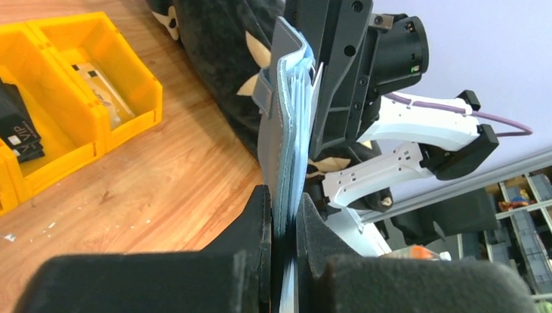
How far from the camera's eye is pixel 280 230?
10.7 centimetres

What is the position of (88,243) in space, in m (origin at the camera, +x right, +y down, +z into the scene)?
(-0.243, 0.112, 0.430)

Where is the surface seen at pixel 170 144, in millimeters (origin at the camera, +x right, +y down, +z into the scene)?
(-189, -22, 592)

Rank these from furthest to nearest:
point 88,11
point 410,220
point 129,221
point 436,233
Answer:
1. point 410,220
2. point 436,233
3. point 88,11
4. point 129,221

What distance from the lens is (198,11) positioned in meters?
0.548

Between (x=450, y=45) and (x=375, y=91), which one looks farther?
(x=450, y=45)

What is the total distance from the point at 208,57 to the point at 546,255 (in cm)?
490.2

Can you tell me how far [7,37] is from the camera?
39.2 centimetres

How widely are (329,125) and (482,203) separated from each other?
2.656m

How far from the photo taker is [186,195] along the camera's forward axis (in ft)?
1.879

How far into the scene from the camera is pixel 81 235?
16.81 inches

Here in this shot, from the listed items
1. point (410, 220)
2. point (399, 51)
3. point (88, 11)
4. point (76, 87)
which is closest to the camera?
point (399, 51)

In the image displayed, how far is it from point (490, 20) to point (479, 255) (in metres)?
4.539

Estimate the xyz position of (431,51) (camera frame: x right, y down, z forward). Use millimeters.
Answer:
(369, -248, 753)

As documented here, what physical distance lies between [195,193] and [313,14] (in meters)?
0.441

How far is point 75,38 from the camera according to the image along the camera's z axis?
0.497 meters

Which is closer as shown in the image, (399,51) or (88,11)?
(399,51)

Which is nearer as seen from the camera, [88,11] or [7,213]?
[7,213]

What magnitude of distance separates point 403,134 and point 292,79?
1.148ft

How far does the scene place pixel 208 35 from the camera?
0.570 m

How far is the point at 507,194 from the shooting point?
463.9 cm

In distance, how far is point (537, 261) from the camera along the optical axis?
382.8 cm

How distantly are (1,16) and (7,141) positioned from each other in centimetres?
20.0
